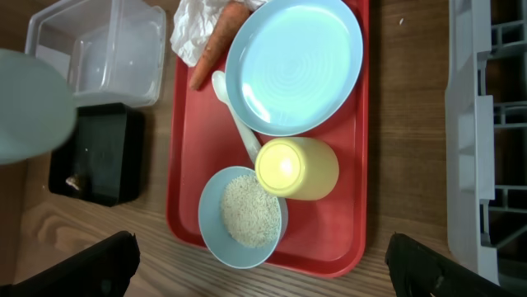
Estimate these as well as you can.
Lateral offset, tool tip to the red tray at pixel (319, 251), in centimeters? right by 6.7 cm
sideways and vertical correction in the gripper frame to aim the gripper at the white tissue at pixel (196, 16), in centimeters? left by 10.3 cm, then up by 8.6 cm
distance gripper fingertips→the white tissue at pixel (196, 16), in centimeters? approx. 41.1 cm
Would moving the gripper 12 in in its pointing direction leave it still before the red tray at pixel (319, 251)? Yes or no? no
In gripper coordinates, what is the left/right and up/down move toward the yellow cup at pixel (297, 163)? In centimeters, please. right by 3.3 cm, then down by 4.3 cm
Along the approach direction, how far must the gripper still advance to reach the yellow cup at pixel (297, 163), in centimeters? approx. 14.4 cm
